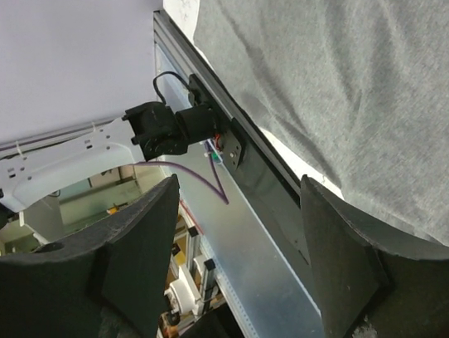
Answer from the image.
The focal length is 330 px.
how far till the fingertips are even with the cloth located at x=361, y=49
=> 157 mm
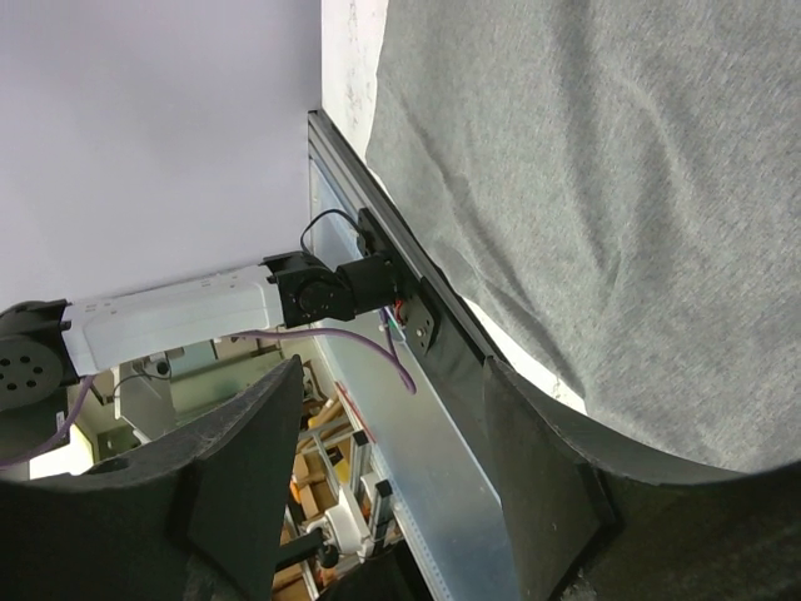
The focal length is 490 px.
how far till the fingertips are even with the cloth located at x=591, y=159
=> 163 mm
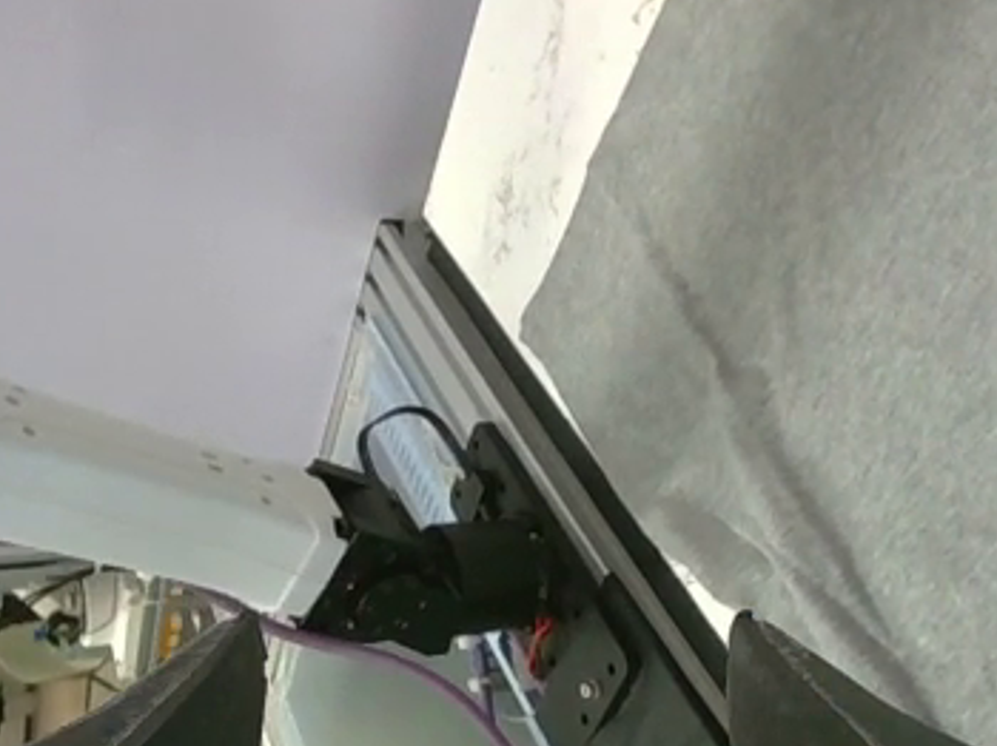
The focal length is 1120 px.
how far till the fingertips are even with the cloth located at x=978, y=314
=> 210 mm
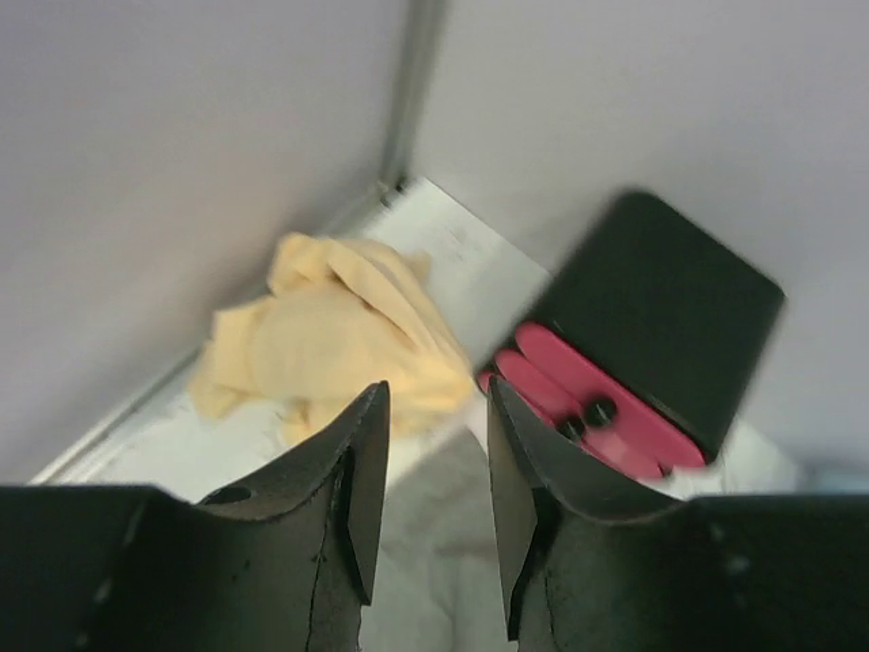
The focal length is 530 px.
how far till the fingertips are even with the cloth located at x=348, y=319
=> 208 mm
